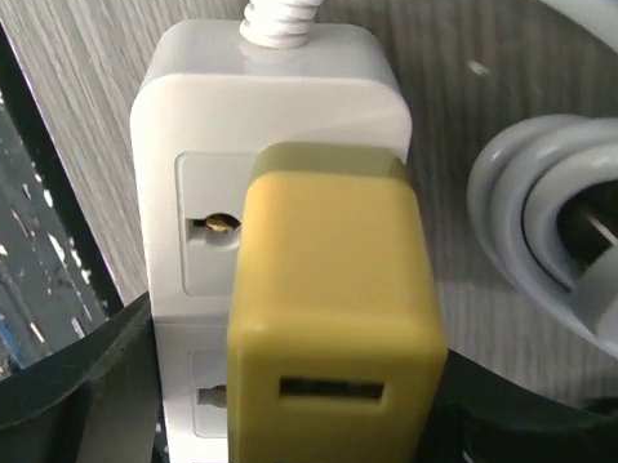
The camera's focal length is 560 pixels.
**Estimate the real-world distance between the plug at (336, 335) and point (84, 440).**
A straight line from the plug at (336, 335) to point (84, 440) would be 4.4 cm long.

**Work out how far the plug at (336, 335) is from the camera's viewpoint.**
The camera depth at the plug at (336, 335) is 7.4 cm.

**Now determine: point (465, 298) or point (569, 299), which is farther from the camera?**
When point (465, 298) and point (569, 299) are compared by camera distance, the farther is point (465, 298).

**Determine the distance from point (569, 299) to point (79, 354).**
Point (79, 354) lies at a distance from point (569, 299) of about 10.1 cm.

